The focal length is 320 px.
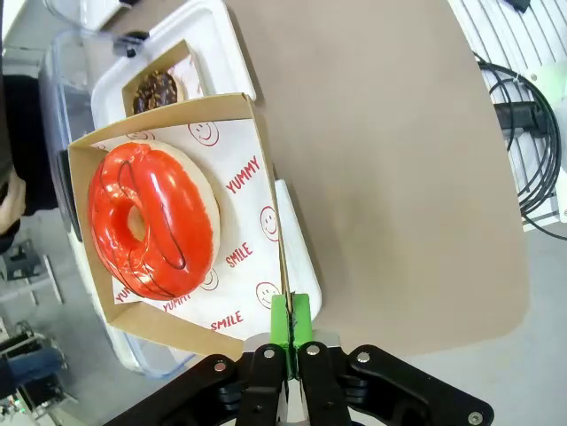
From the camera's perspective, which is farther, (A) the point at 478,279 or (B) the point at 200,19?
(B) the point at 200,19

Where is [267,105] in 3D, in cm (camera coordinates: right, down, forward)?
(-1.8, -13.6, 37.3)

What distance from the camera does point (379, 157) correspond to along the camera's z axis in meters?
0.34

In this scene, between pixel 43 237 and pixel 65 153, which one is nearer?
pixel 65 153

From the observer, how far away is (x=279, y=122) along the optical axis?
14.65 inches

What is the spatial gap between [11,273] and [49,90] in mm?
3418

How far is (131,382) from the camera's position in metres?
2.27

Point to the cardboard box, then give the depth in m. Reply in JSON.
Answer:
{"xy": [252, 266], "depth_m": 0.176}

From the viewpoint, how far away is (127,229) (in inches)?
6.71

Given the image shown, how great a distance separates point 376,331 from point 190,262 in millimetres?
301

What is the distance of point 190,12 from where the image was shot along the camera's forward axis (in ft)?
1.19

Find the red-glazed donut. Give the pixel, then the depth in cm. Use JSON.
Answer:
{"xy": [151, 222], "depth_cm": 14.9}

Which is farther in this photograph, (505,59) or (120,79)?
(120,79)

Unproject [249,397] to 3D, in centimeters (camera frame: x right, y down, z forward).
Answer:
(-0.9, 4.9, 7.8)

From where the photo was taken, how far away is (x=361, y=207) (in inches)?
13.94

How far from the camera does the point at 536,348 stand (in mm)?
767

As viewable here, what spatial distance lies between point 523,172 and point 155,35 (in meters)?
0.58

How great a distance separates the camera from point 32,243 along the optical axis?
2606 mm

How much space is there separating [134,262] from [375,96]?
289 millimetres
